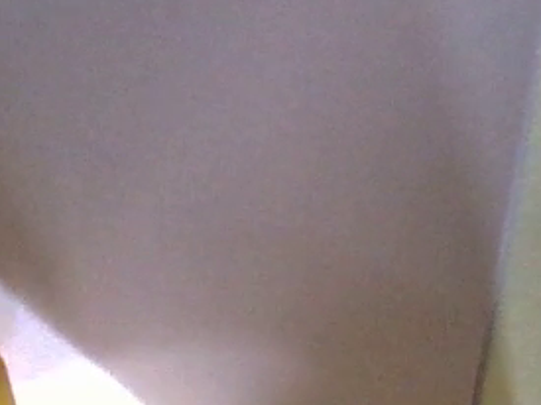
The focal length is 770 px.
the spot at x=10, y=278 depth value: 12.0 centimeters.
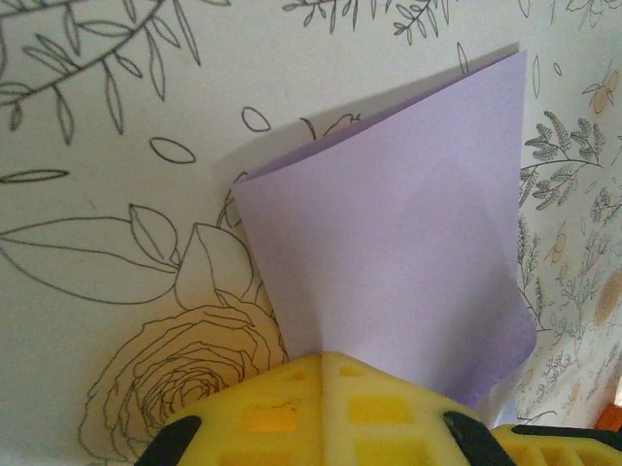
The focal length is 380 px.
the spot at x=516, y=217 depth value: 13.5 centimeters.
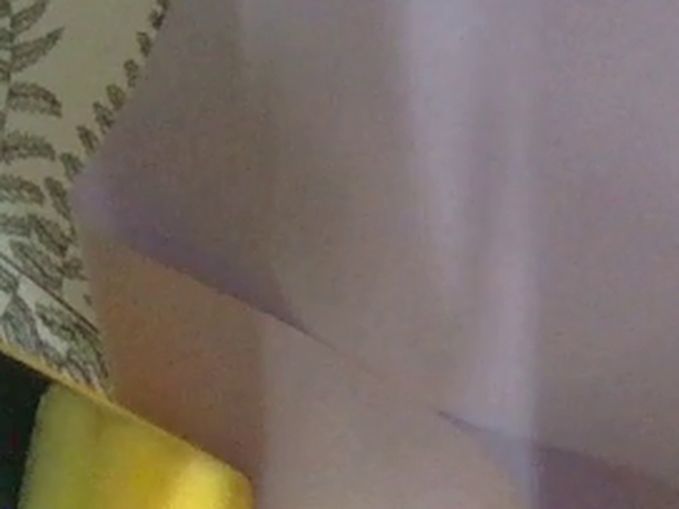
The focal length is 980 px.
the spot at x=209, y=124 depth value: 12.7 centimeters.
